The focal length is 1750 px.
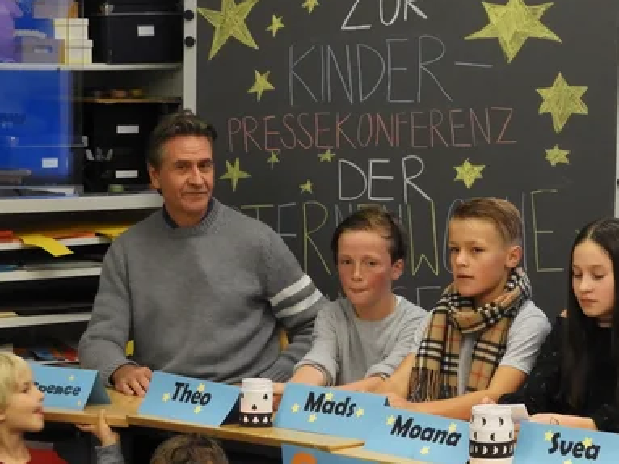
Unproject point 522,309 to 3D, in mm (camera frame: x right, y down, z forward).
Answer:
(460, 167, 3769)

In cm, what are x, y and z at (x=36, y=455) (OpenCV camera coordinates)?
(-58, 47, 376)

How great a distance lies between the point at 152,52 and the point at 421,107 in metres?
0.84

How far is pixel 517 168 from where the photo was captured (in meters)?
5.21

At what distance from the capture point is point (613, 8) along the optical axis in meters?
5.12

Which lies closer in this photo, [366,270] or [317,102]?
[366,270]

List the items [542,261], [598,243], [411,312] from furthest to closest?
[542,261] → [411,312] → [598,243]

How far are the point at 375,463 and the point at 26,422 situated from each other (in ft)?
2.86

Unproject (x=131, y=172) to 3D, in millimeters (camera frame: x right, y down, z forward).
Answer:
(-547, -183, 5501)

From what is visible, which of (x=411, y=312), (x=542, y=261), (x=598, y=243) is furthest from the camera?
(x=542, y=261)

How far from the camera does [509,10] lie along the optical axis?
5.20 m

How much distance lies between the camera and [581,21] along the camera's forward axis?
5.14m

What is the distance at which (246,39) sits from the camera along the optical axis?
5350 millimetres

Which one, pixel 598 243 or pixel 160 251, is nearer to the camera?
pixel 598 243

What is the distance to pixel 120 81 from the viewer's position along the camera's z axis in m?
5.71

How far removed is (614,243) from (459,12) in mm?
1912

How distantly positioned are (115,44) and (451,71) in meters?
1.01

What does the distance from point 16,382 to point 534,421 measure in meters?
1.16

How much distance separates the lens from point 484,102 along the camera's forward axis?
206 inches

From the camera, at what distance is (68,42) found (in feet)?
17.4

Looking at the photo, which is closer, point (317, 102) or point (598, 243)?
point (598, 243)

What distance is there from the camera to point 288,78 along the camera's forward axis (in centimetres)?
531

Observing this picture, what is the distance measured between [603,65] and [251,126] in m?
1.07
